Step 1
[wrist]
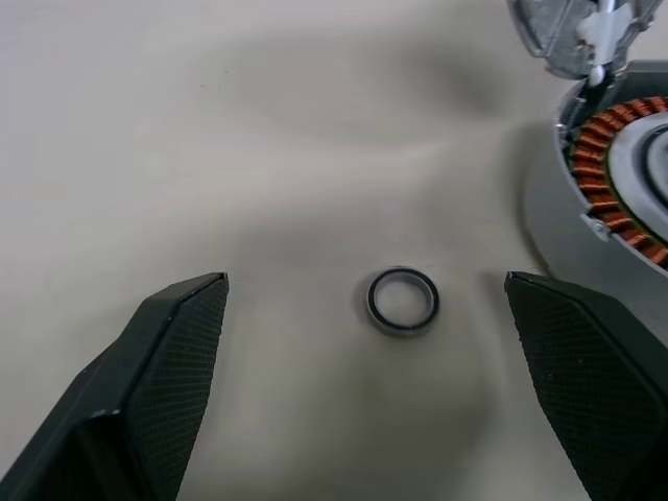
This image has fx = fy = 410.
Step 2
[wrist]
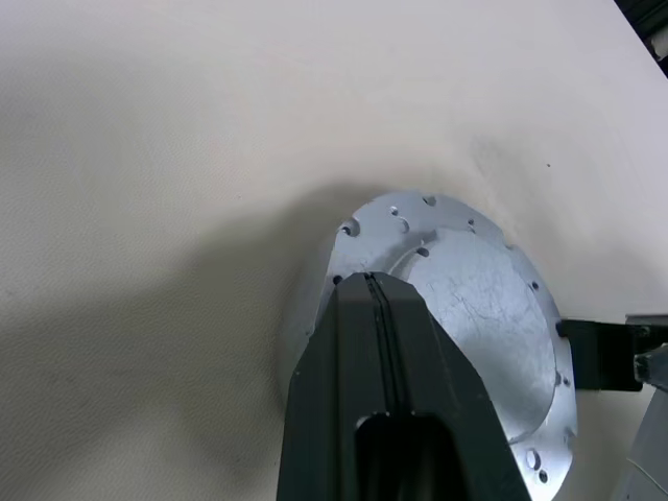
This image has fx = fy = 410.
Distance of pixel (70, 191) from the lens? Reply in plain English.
Pixel (70, 191) appears at a camera distance of 10.7 centimeters.

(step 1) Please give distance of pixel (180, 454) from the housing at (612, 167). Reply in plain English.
The distance of pixel (180, 454) from the housing at (612, 167) is about 12.2 centimeters.

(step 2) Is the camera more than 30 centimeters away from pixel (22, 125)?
Nope

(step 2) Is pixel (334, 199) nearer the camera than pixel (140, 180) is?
Nope

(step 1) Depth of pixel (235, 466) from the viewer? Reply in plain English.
The depth of pixel (235, 466) is 8.9 centimeters.

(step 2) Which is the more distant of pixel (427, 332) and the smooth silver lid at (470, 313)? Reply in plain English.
For pixel (427, 332) versus the smooth silver lid at (470, 313), the deeper object is the smooth silver lid at (470, 313).

